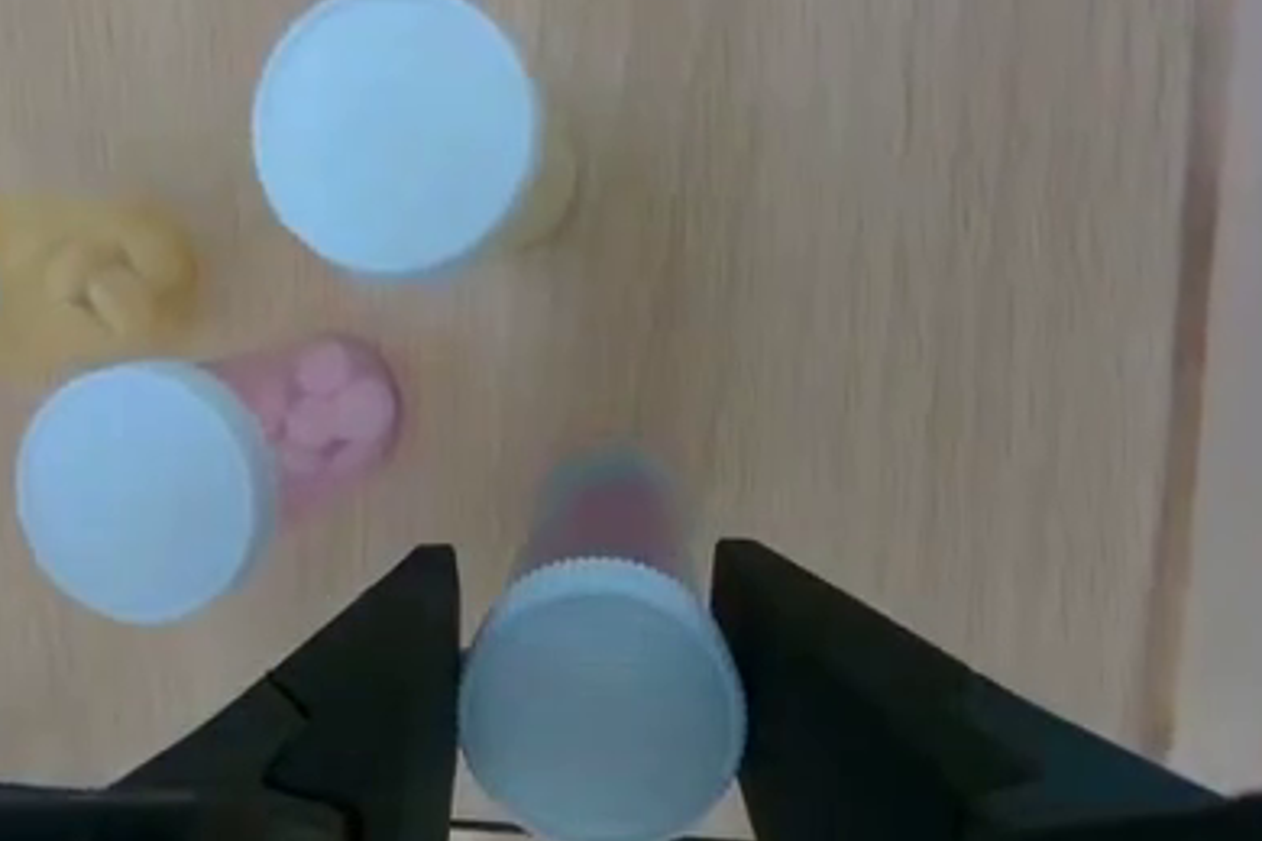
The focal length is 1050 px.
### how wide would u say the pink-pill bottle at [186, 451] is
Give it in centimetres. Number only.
2.3

